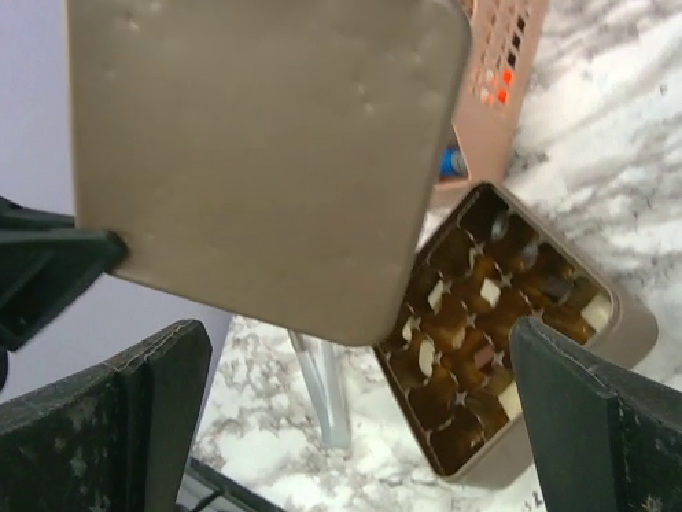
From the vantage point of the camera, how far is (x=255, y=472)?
2.201ft

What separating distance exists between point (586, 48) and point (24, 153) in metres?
0.727

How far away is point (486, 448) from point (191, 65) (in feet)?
0.963

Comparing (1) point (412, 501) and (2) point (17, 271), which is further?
(1) point (412, 501)

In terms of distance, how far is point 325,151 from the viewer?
0.275 meters

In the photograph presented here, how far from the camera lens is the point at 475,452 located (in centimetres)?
38.7

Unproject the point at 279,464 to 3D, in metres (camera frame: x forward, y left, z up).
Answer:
(0.638, 0.072, -0.247)

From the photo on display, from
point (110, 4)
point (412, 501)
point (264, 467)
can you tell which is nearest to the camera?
point (110, 4)

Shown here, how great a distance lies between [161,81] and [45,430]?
0.739 feet

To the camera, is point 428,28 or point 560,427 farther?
point 428,28

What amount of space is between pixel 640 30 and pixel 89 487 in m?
0.518

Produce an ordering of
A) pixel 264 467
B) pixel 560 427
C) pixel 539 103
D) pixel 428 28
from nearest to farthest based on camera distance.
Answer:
1. pixel 560 427
2. pixel 428 28
3. pixel 539 103
4. pixel 264 467

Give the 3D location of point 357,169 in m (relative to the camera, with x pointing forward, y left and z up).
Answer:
(0.277, -0.009, 0.044)

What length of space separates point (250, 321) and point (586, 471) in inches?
29.82

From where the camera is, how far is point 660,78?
412mm

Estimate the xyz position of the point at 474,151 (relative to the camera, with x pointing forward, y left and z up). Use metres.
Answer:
(0.487, -0.122, 0.096)

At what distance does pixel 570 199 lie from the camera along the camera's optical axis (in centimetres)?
44.1

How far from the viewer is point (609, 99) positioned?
44.5cm

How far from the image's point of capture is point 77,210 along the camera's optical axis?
308 mm

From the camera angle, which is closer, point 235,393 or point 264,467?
point 264,467

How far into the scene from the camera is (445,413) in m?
0.414

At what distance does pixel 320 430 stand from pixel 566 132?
1.312 ft

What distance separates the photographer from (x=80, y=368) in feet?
2.604
